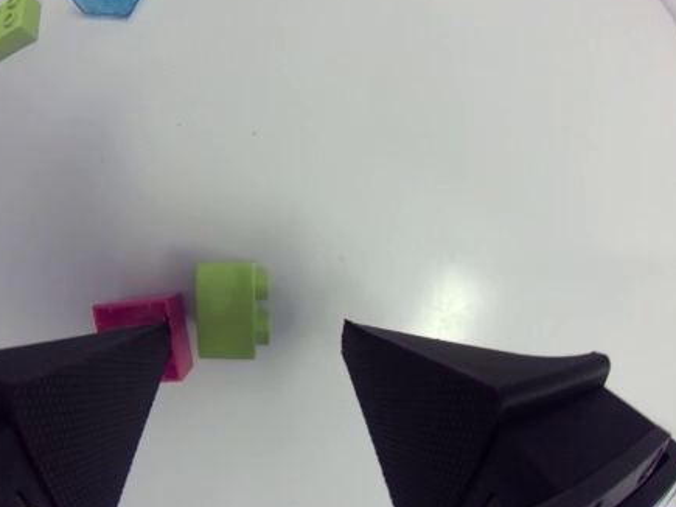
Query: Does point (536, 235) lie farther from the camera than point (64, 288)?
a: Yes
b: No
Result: a: Yes
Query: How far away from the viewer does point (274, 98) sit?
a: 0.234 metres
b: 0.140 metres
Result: b: 0.140 metres
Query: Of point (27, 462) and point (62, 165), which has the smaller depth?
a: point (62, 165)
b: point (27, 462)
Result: b: point (27, 462)
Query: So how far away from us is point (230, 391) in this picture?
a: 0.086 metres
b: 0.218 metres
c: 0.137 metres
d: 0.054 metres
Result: c: 0.137 metres
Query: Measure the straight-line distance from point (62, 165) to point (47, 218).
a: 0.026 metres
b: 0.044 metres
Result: a: 0.026 metres
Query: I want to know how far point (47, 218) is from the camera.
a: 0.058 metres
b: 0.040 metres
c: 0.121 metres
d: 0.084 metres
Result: c: 0.121 metres
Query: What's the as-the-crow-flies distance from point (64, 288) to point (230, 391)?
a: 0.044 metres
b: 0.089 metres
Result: b: 0.089 metres
